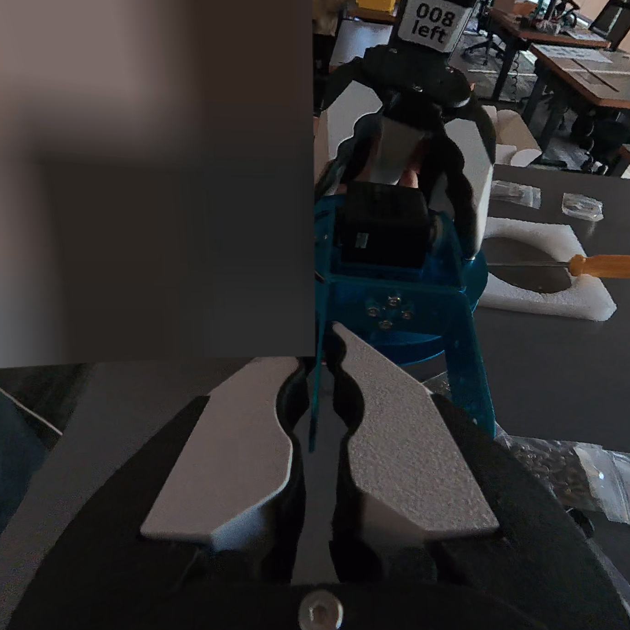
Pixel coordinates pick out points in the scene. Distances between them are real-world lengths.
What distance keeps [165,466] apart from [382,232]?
13.6 centimetres

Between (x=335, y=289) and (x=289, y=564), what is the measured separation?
0.12 m

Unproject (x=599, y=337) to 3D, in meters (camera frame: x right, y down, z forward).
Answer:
(0.216, 0.019, 0.274)

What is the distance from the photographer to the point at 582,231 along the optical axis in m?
0.38

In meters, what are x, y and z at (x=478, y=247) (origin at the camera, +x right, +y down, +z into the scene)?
(0.086, -0.034, 0.196)

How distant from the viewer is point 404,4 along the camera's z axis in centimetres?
25.1

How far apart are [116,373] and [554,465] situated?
0.26 meters

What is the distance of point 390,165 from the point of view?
0.902 feet

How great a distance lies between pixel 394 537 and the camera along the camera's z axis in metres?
0.06

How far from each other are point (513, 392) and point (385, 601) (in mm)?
222

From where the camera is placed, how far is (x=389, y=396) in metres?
0.09

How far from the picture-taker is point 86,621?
0.05 meters

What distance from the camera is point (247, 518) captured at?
0.06 metres

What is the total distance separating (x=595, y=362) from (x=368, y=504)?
0.883ft

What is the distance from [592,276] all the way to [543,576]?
0.33 meters

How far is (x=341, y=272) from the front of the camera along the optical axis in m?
0.17

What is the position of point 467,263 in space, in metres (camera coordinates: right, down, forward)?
(0.081, -0.026, 0.198)

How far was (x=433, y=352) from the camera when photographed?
0.593 ft
